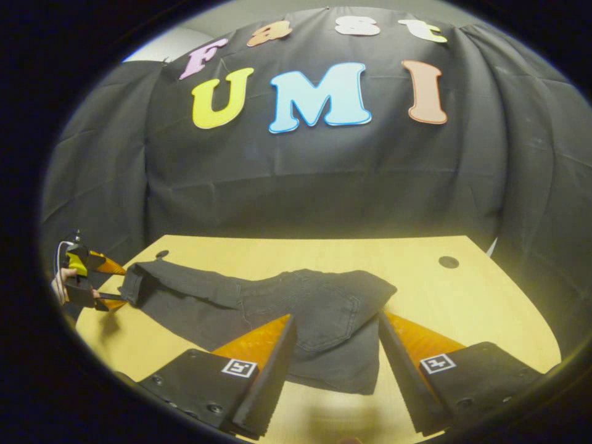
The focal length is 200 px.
Prompt: Range to the spot at pixel (x=381, y=175)? Reply in plain English.
Response: I'd estimate 560 mm.

Prompt: What's the distance from my viewpoint to the spot at pixel (x=219, y=147)? Reply in plain English.
Response: Roughly 705 mm from the viewpoint.

Prompt: Tell me the distance from the viewpoint to the spot at pixel (x=373, y=139). Reply in plain English.
Response: Depth: 521 mm.

Prompt: how much further is the spot at pixel (x=234, y=105) than the spot at pixel (x=480, y=143) from the cam
Reply in plain English.
Response: It's 233 mm farther away.

Prompt: Tell me the distance from the camera to the spot at pixel (x=244, y=142). Reply in plain English.
Response: Maybe 664 mm.

Prompt: Guess how far the spot at pixel (x=300, y=221) is from the lens. Reply in plain English.
Response: Looks like 681 mm.

Prompt: Not the pixel distance, the real one: how far is the spot at pixel (x=373, y=139) from the spot at pixel (x=381, y=175)? Reply in plain English.
Response: approx 135 mm

Prompt: Not the pixel distance, the real one: how far is the spot at pixel (x=244, y=142) from the spot at pixel (x=234, y=105)? Reply in plain English.
Response: 211 mm or so.

